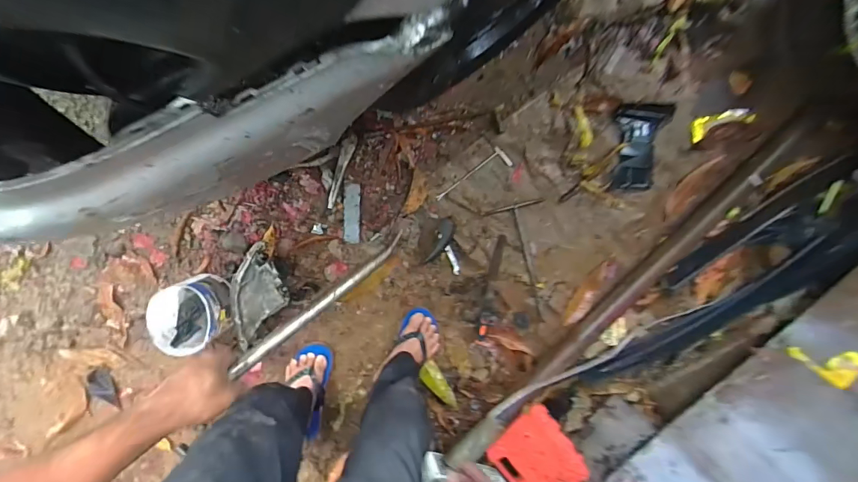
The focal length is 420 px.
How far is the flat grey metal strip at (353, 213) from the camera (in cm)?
107.7
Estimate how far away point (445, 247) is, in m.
1.070
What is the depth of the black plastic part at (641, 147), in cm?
106.5
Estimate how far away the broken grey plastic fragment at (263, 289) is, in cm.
102.6
